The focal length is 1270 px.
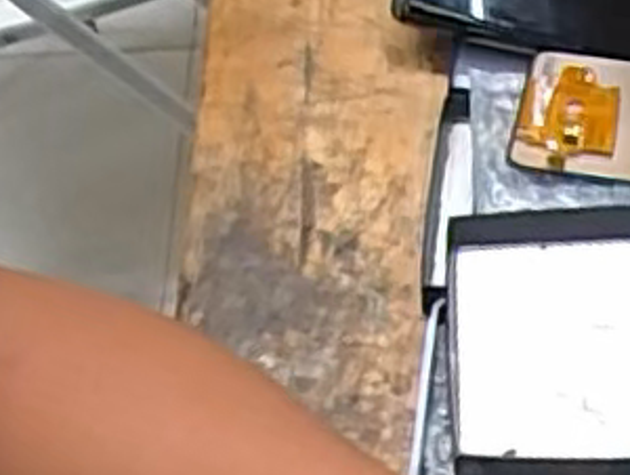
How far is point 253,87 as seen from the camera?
0.537 metres

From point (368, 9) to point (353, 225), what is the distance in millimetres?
126

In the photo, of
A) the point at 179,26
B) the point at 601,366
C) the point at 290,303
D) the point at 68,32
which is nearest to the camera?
the point at 601,366

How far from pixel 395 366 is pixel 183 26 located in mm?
1183

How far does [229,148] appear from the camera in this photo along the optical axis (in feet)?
1.689

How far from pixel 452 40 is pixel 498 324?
0.155 m

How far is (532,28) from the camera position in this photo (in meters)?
0.524

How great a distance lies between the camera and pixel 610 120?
48.4 centimetres

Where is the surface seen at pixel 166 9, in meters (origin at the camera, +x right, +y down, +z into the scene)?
(-0.179, -0.277, 1.553)

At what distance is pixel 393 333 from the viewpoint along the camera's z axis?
0.453 m

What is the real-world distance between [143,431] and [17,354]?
4.7 centimetres

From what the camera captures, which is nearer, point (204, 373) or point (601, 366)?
point (204, 373)

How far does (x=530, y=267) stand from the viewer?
0.442m

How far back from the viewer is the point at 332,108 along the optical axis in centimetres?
52.9

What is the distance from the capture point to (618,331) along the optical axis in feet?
1.376

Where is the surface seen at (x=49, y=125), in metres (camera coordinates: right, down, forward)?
(-0.317, -0.134, 1.534)

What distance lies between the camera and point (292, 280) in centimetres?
46.9

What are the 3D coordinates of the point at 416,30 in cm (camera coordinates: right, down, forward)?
(4.4, -8.8, 54.1)

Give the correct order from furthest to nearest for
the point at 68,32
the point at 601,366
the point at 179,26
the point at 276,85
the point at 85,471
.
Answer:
the point at 179,26 → the point at 68,32 → the point at 276,85 → the point at 601,366 → the point at 85,471

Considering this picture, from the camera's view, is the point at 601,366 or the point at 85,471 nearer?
the point at 85,471

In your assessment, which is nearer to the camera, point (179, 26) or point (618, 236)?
point (618, 236)

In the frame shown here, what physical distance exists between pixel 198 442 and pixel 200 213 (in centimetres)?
16.5

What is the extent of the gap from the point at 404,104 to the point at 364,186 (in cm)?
5.0
